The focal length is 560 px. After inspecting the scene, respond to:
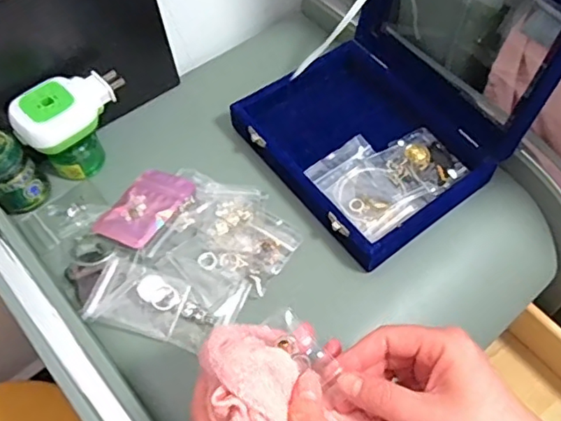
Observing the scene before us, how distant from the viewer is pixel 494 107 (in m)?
0.541

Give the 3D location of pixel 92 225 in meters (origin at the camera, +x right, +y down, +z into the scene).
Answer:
(-0.157, 0.012, 0.497)

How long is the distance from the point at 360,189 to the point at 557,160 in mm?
190

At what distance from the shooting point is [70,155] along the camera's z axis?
1.660 feet

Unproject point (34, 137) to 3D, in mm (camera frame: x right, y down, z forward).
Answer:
(-190, -58, 461)

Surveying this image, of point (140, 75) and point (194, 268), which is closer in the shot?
point (194, 268)

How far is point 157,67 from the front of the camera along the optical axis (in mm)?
550

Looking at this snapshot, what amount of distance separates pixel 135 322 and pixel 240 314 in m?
0.080

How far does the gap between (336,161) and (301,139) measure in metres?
0.041

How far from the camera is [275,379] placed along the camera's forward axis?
32.5 cm

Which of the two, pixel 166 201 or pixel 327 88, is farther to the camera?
pixel 327 88

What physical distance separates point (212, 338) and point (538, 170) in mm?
347

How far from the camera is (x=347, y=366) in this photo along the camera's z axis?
340 millimetres

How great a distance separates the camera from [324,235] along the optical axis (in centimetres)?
48.6

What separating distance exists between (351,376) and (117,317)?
203 millimetres

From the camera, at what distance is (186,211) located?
1.624 ft

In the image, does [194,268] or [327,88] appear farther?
[327,88]

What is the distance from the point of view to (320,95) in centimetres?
54.9

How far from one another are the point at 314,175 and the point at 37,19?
10.23 inches

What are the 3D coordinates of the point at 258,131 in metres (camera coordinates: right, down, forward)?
(-0.017, -0.072, 0.508)

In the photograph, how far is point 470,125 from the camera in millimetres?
502
